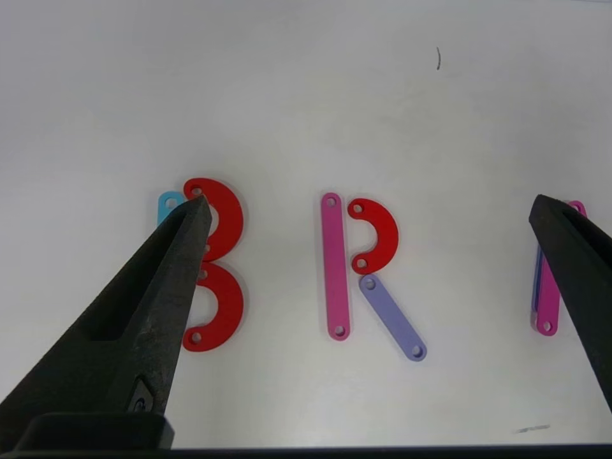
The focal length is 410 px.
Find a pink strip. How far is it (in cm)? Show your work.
Pixel: (330, 203)
Opposite edges: (331, 193), (339, 339)
Size in pixels = √((339 − 331)² + (339 − 193)²) = 146 px
Physical size ≈ 12.9 cm
Distance from the camera = focal length × physical size ÷ size in pixels = 410 × 12.9 ÷ 146 = 36.2 cm
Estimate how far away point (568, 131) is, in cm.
44.3
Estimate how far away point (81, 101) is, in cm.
35.7
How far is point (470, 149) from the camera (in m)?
0.415
